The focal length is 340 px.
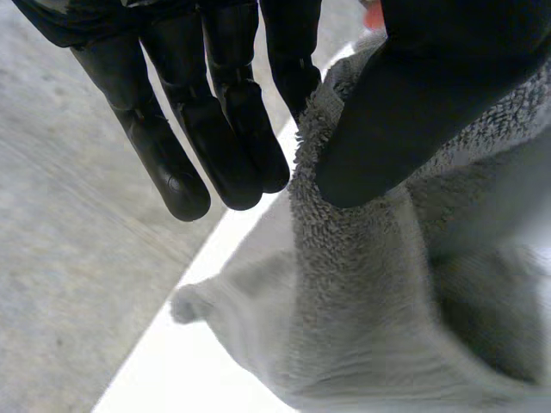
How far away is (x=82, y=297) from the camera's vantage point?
53.2 centimetres

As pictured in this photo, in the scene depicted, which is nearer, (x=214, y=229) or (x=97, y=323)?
(x=97, y=323)

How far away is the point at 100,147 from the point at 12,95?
14.5 cm

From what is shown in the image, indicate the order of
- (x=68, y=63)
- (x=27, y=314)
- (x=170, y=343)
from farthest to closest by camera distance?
(x=68, y=63), (x=27, y=314), (x=170, y=343)

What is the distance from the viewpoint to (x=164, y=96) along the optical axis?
64.7cm

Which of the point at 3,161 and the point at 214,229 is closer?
the point at 3,161

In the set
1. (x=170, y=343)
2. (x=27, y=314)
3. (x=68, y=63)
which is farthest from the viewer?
(x=68, y=63)

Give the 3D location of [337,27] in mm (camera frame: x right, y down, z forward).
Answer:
(172, -508, 938)

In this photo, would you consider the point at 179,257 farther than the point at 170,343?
Yes

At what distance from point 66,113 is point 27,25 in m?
0.156

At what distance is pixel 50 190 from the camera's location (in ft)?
1.754

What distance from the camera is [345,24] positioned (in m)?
0.957

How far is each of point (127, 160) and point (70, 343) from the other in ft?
1.021

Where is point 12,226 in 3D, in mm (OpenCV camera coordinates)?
(-396, 26, 503)

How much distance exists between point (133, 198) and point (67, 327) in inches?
8.98

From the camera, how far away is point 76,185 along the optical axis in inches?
21.83

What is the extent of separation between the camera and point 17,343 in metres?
0.483

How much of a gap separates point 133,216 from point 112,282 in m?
0.117

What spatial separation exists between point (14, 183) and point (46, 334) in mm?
234

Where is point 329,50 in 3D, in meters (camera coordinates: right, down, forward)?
(0.142, -0.429, 0.905)

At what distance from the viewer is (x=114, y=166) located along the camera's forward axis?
58.9cm

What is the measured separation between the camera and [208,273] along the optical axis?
477 millimetres

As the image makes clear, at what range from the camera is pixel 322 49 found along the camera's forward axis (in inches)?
35.13
